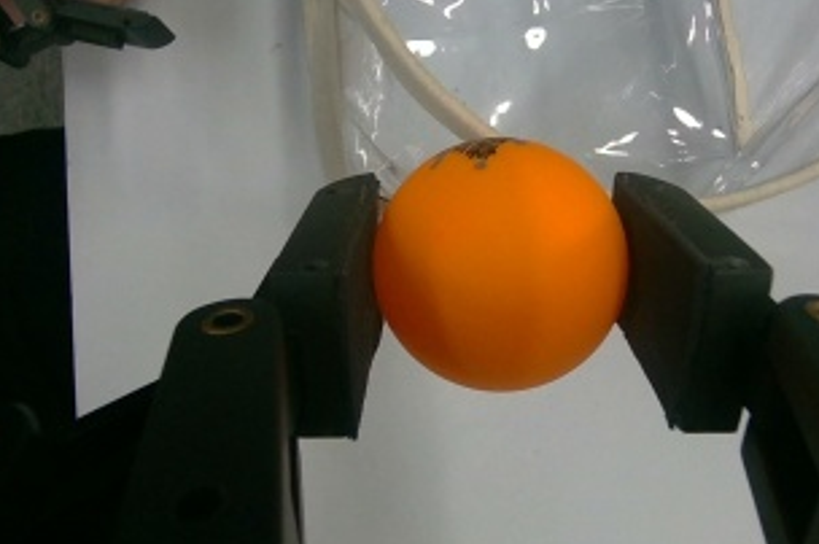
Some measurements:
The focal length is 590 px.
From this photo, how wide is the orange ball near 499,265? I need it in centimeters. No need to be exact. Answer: 4 cm.
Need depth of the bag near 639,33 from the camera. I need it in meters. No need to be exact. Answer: 0.35 m.
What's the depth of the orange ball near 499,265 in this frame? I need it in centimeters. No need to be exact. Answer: 9 cm.
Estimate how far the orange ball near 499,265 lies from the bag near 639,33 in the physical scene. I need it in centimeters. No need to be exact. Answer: 30 cm.
